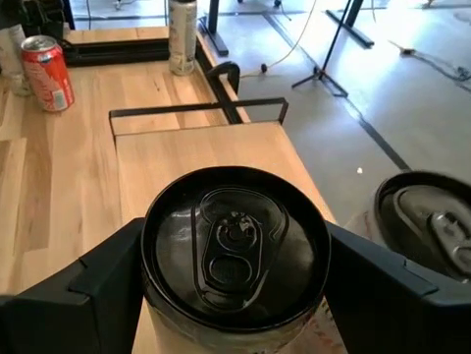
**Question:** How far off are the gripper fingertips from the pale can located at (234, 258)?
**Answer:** About 2.0 cm

